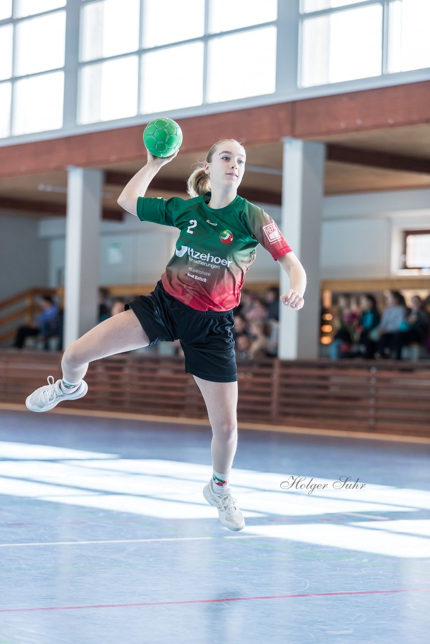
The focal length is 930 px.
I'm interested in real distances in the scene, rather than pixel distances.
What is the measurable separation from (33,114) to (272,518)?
1274cm

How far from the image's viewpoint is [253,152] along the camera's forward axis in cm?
1441

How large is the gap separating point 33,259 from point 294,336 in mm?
12603

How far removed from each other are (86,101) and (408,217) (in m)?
6.23

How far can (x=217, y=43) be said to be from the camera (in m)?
14.0

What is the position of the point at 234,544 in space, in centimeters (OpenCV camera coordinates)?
(11, 121, 507)

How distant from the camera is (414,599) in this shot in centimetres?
388

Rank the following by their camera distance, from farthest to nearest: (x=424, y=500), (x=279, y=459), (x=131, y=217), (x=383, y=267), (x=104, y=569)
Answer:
(x=131, y=217) → (x=383, y=267) → (x=279, y=459) → (x=424, y=500) → (x=104, y=569)

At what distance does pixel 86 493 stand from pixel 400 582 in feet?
10.4

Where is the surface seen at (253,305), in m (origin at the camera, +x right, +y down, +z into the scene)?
(0.67, -0.29, 16.12)

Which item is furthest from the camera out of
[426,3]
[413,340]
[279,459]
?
[413,340]

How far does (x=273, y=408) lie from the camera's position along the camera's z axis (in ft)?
44.3

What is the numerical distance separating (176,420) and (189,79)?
526cm

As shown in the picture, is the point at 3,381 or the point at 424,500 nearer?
the point at 424,500

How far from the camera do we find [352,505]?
6.48 m

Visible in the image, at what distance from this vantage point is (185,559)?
458 centimetres

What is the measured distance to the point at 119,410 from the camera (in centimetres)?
1548

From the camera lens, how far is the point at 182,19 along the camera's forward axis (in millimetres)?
14602

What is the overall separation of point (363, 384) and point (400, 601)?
350 inches

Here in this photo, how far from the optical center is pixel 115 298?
22.3 m

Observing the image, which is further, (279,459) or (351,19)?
(351,19)

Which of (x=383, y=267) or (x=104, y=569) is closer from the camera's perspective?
(x=104, y=569)

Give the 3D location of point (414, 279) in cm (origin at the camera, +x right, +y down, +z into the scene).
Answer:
(366, -78, 1711)
